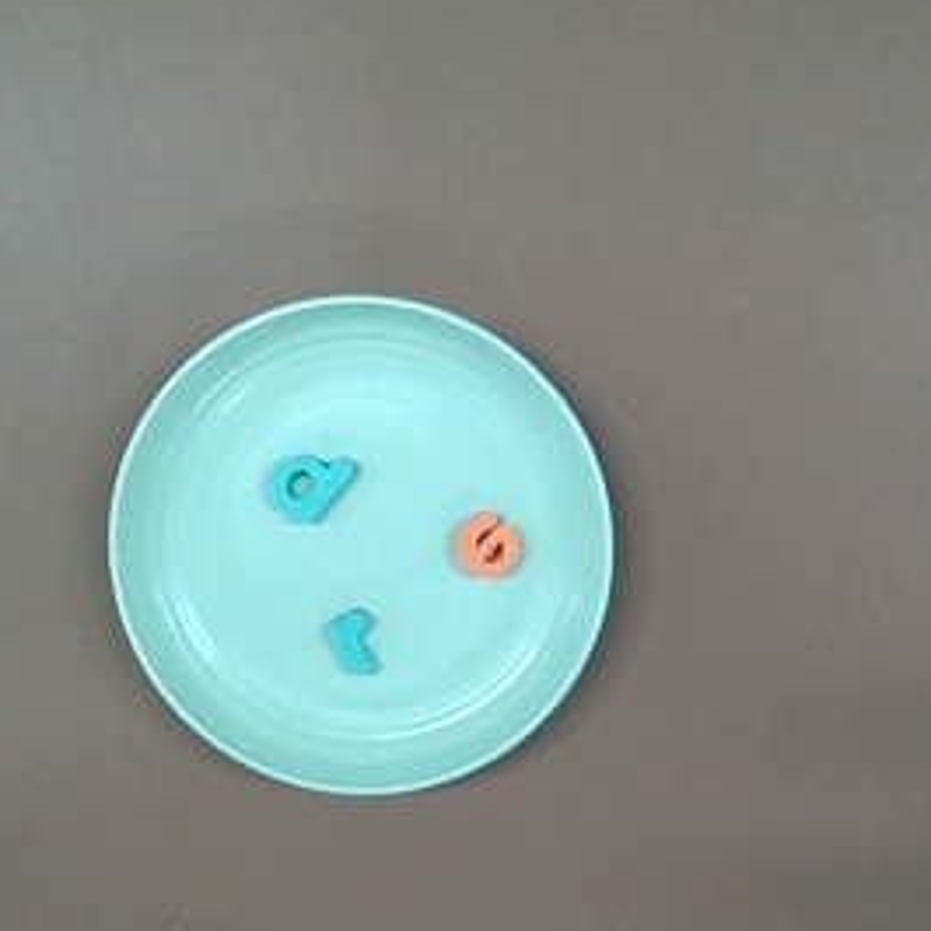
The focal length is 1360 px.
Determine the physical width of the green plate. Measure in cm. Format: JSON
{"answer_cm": 19.9}

